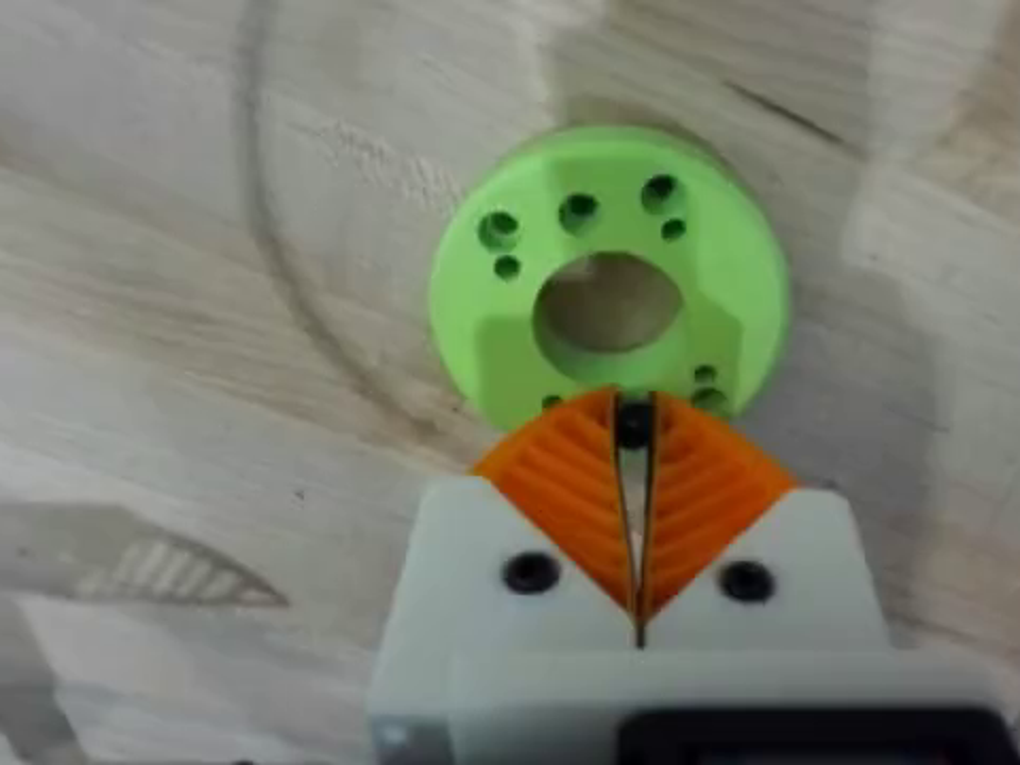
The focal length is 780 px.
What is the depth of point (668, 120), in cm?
18.5
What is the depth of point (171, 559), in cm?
26.0
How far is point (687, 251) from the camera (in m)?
0.180
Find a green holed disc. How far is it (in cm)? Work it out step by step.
Position in the image: (602, 190)
Edges: (430, 286), (784, 262)
Apparent span = √((784 − 430)² + (286 − 262)²) = 355 px
Real span ≈ 8.4 cm
Depth = focal length × real span ÷ apparent span = 780 × 8.4 ÷ 355 = 18.5 cm
